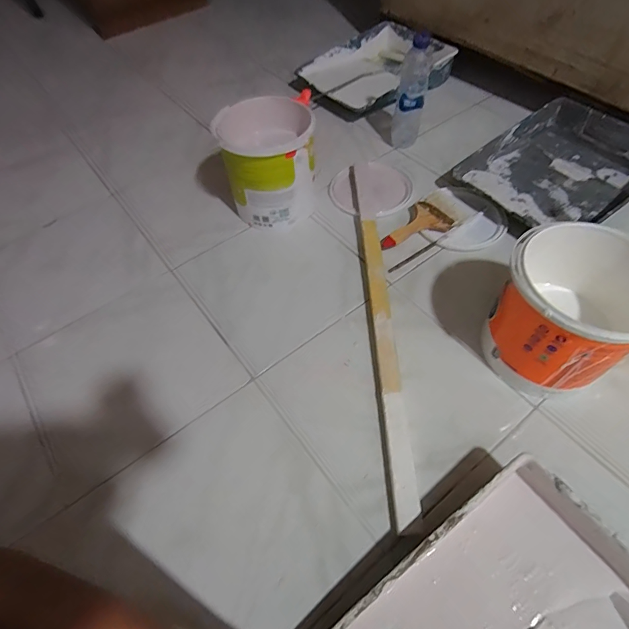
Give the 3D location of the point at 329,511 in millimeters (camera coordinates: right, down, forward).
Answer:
(20, 262, 524)

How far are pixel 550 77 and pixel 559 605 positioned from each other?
3.621 ft

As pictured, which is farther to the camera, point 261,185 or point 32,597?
point 261,185

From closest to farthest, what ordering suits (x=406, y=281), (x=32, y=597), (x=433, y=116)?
(x=32, y=597), (x=406, y=281), (x=433, y=116)

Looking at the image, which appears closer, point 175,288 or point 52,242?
point 175,288

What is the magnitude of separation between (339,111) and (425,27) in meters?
0.38

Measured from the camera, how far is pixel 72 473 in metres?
0.57

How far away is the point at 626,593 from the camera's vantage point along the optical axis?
0.44m

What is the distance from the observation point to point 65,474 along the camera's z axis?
0.57 meters

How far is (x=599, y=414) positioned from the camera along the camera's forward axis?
59.5 centimetres

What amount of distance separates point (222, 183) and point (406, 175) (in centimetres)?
43.5

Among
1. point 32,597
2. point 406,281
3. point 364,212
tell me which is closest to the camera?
point 32,597

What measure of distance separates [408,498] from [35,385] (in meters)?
0.60

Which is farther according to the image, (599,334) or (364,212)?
(364,212)

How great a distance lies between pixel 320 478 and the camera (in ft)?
1.80

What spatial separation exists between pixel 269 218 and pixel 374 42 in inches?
33.54

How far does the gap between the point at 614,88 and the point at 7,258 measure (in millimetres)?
1363

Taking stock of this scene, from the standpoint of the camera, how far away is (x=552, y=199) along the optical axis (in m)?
0.81

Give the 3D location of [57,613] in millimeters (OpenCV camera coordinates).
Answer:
(-178, 207, 273)

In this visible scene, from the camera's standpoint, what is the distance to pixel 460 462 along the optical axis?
0.55 meters

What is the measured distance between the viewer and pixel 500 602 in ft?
1.44

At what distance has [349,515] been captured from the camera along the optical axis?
521 mm

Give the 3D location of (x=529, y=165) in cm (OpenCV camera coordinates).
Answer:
(48.6, -33.6, 89.1)
